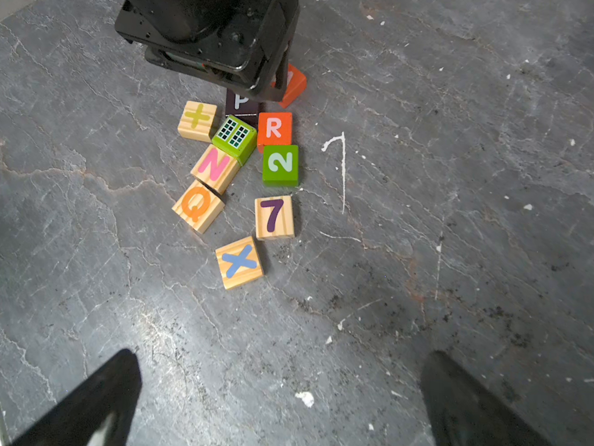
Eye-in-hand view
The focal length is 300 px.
[request] Any idea how wide the green cube at (281,161) is (mm)? No need to be exact.
[reply] 30
